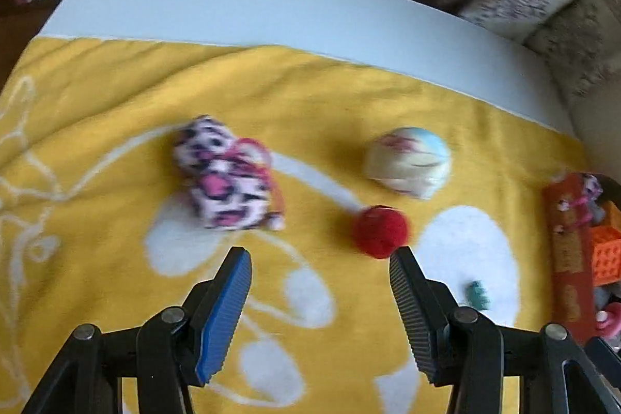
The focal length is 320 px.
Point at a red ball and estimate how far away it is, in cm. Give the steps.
Location: (381, 231)
Opposite edges: (352, 232), (410, 232)
Size in the image = 410 - 352 = 58 px
Physical size ≈ 4.2 cm
Depth = focal length × physical size / size in the image = 320 × 4.2 / 58 = 23.2 cm
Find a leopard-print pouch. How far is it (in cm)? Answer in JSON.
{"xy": [228, 187], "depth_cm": 18.9}
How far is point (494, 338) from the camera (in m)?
0.062
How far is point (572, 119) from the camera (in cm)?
41.4
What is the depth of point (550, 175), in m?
0.334
